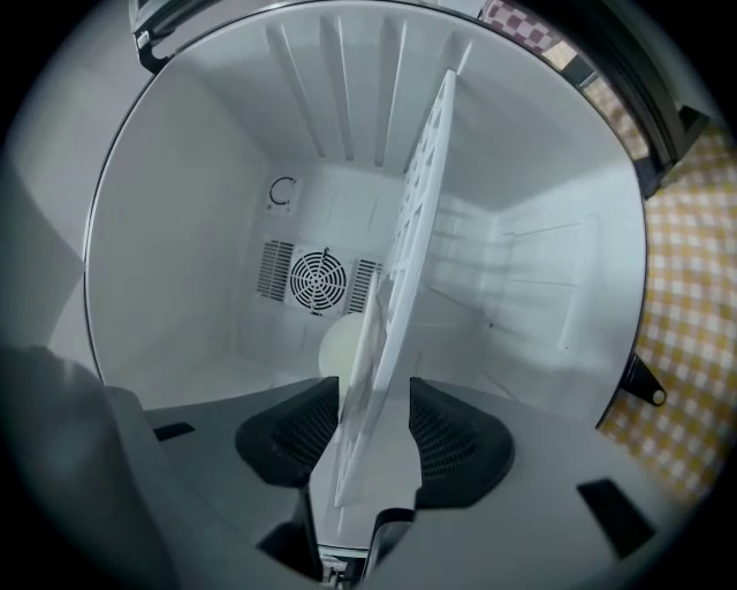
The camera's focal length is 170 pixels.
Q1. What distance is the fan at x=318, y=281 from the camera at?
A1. Looks like 234 mm.

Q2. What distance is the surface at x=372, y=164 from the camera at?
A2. Looks like 200 mm.

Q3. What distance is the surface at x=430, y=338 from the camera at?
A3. Looks like 254 mm.

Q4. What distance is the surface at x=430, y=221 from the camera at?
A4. Looks like 75 mm.

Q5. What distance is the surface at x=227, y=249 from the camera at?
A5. Looks like 195 mm.

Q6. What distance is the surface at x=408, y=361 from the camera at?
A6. Looks like 259 mm.

